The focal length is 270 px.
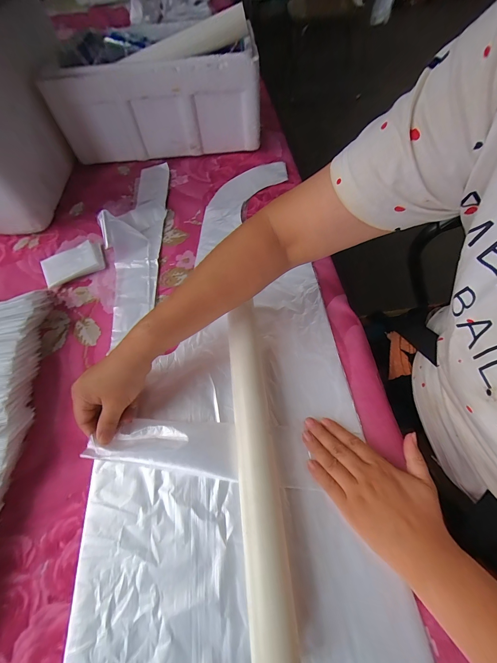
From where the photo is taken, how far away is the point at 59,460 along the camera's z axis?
0.319m

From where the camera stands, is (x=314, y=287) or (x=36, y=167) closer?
(x=314, y=287)

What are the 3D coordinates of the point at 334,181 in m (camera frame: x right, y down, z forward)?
(0.074, -0.128, 0.235)

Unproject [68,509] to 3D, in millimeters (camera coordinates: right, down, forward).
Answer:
(-192, 190, 293)

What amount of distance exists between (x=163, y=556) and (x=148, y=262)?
1.266 feet

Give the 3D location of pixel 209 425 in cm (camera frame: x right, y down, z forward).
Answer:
(-4.5, 10.9, 31.9)

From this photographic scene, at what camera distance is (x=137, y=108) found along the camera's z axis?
0.511 metres

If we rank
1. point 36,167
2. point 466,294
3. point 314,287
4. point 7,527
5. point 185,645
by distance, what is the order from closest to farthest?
1. point 466,294
2. point 185,645
3. point 7,527
4. point 314,287
5. point 36,167

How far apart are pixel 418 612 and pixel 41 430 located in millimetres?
427

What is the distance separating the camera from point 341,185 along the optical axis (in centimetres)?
23.1

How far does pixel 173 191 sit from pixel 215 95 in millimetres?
186

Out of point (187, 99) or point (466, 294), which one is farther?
point (187, 99)

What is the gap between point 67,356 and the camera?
378 mm

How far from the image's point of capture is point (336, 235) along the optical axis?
0.266 m

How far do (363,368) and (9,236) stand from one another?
62.6 centimetres

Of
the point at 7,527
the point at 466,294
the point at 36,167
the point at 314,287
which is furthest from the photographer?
the point at 36,167

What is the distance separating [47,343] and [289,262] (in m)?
0.353

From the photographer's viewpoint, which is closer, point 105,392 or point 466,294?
point 466,294

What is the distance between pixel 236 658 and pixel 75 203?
26.60 inches

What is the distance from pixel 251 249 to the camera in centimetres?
28.4

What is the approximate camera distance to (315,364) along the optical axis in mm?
358

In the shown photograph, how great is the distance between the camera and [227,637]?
0.239 meters

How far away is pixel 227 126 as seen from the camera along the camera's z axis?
1.803 feet
